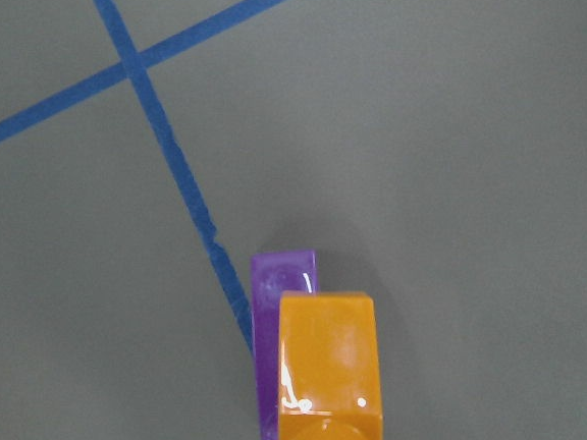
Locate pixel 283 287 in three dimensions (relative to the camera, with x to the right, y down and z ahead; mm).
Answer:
(-4, 31, 213)

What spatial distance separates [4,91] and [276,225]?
0.539 feet

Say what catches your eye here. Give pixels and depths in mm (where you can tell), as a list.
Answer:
- purple block [274, 327]
- orange block [328, 369]: 147 mm

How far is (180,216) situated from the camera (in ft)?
0.804

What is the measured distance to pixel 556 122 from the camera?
23.2 centimetres

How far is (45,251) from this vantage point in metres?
0.250

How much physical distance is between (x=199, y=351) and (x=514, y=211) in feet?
0.570

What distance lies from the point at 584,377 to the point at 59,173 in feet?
0.937

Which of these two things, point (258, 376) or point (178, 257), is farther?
point (178, 257)

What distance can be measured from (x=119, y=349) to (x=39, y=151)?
0.114 m

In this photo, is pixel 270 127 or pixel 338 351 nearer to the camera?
pixel 338 351

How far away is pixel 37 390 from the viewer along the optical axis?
0.250 meters

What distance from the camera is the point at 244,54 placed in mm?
244

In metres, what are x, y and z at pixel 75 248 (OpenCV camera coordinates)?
(-0.115, 0.015, 0.249)

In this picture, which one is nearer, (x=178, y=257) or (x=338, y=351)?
(x=338, y=351)

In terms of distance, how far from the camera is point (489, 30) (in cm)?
23.5

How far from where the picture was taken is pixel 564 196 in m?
0.232

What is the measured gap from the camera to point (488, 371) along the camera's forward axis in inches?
9.18
